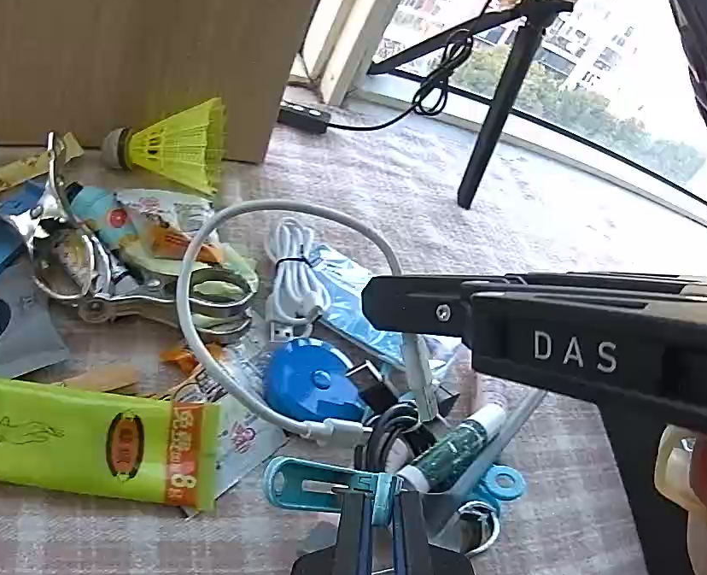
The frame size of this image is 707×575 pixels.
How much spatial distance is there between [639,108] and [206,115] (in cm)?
55.5

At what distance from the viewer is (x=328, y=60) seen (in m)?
0.435

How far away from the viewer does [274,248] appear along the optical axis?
29.1 centimetres

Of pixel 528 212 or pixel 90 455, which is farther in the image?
pixel 528 212

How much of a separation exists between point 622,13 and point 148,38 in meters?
0.493

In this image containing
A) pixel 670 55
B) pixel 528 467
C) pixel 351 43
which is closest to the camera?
pixel 528 467

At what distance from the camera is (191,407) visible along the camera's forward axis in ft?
0.678

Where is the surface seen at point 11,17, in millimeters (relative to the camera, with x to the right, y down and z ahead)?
(-204, -172, 237)

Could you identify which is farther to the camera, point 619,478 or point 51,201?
point 619,478

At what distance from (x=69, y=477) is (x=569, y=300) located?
0.185 meters

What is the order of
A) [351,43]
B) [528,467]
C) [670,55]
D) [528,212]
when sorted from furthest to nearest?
[670,55] > [528,212] > [351,43] > [528,467]

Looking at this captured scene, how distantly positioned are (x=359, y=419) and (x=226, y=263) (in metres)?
0.112

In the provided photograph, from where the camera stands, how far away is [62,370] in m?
0.212

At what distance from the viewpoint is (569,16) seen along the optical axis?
48.4cm

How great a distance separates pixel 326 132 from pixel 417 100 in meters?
0.077

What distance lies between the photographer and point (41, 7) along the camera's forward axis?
241mm

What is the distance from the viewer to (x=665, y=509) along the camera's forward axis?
25.3 cm

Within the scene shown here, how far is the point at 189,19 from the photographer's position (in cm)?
27.9

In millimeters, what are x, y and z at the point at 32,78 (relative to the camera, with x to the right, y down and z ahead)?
(-199, -138, 266)

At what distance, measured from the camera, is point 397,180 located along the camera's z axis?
0.410 m

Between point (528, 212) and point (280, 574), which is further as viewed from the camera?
point (528, 212)

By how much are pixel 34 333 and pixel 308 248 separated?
153mm

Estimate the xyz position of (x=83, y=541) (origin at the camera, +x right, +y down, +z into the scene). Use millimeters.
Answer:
(-108, 94, 168)
